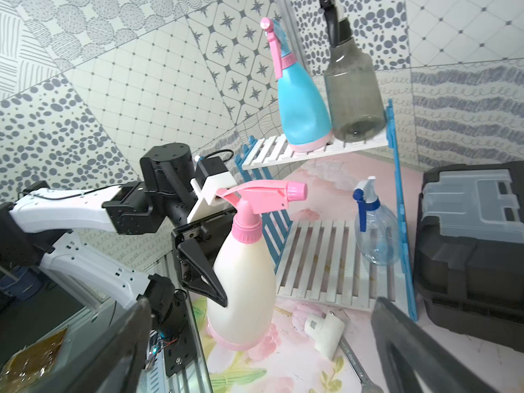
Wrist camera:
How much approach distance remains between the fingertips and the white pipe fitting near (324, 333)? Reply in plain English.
It's 194 millimetres.
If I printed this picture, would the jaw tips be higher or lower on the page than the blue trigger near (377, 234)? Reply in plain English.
The jaw tips are lower in the picture.
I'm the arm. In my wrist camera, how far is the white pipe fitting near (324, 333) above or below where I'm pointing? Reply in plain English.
323 millimetres down in the tool frame.
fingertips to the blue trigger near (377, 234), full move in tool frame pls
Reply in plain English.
It's 222 millimetres to the right, 197 millimetres down and 291 millimetres forward.
